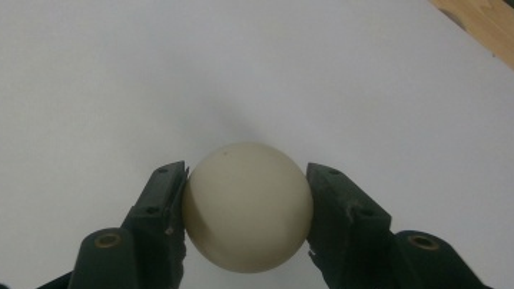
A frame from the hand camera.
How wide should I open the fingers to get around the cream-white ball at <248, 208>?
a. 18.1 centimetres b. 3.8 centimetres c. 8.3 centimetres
b. 3.8 centimetres
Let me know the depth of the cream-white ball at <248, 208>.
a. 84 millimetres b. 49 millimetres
a. 84 millimetres
